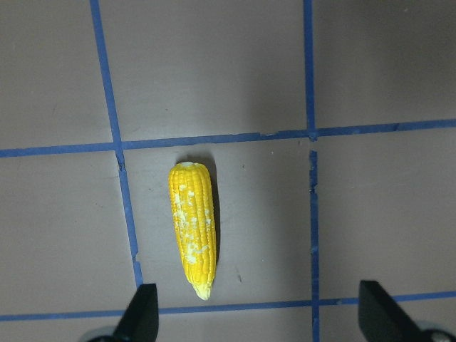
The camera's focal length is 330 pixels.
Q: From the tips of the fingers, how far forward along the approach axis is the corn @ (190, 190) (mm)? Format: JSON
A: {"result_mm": 210}
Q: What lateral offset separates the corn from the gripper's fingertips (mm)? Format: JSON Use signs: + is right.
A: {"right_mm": -58}
